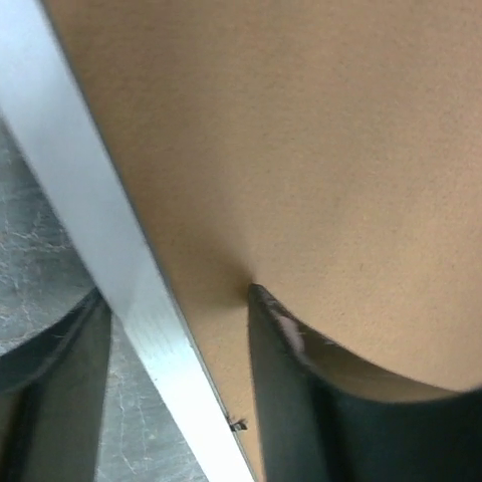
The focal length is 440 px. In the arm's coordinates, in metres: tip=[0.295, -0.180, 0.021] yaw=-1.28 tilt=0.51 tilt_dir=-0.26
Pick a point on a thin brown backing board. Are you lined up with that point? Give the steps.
Thin brown backing board: at (354, 141)
Spot straight below the gripper: (179, 296)
Error right in the image ≈ 0.057 m
Error up in the image ≈ 0.050 m
Image right, in the arm's axes = (cos(yaw), sin(yaw)) = (cos(-1.28), sin(-1.28)) = (0.287, -0.958)
Image up, in the arm's axes = (-sin(yaw), cos(yaw)) = (0.958, 0.287)
Move = error right × image right + error up × image up = 0.057 × (0.287, -0.958) + 0.050 × (0.958, 0.287) = (0.064, -0.040) m
Goal = tip + move = (0.295, -0.180) + (0.064, -0.040) = (0.359, -0.220) m
Length of the move = √(0.064² + (-0.040)²) = 0.075 m
Lined up (within 0.02 m)? 0.075 ≥ 0.02, so no
